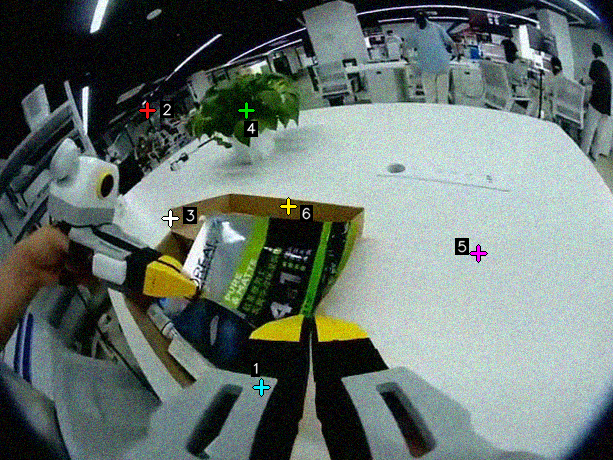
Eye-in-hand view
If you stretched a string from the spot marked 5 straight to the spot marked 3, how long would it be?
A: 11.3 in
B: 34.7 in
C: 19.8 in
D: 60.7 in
C
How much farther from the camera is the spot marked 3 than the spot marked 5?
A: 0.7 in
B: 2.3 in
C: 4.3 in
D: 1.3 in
C
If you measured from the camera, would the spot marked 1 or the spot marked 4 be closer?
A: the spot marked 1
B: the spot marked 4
A
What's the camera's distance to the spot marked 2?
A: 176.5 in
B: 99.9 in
A
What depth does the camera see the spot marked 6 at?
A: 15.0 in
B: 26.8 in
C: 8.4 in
A
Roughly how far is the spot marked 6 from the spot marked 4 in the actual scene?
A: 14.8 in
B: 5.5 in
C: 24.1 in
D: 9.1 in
A
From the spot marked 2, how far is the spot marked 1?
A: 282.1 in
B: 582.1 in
A
